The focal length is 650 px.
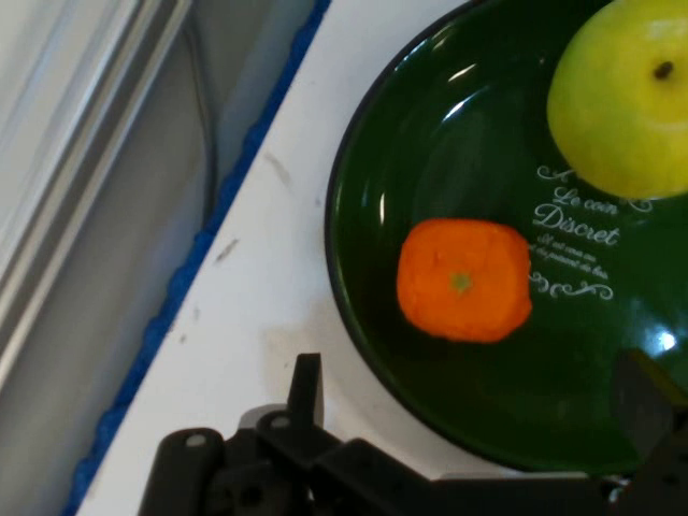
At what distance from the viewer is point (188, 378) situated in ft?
1.209

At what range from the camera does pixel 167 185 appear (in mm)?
658

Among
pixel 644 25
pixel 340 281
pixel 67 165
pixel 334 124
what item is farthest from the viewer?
pixel 67 165

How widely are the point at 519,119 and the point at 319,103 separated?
108 millimetres

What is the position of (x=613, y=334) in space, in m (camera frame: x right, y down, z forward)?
(0.125, 0.036, 0.306)

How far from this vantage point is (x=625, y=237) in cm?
30.8

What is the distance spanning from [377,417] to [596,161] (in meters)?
0.165

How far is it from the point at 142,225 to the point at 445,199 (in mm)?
402

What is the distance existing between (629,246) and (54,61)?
0.355 metres

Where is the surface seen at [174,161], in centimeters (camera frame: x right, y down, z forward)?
(-17.0, -9.6, 65.1)

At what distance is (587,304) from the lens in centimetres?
31.0

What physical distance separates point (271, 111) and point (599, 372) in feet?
1.575

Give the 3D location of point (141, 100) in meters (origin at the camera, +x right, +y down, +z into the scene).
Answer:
(-0.138, -0.106, 0.443)

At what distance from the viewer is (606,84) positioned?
252 mm

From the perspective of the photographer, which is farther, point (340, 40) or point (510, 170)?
point (340, 40)

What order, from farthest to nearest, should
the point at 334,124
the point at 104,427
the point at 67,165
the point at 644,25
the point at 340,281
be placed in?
1. the point at 104,427
2. the point at 67,165
3. the point at 334,124
4. the point at 340,281
5. the point at 644,25

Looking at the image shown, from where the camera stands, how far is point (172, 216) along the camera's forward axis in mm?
690

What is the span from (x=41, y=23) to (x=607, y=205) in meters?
0.360

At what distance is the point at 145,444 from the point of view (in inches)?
14.69

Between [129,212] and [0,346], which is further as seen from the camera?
[129,212]

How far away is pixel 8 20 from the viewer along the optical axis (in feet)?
1.406

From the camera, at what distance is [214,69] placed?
25.50 inches
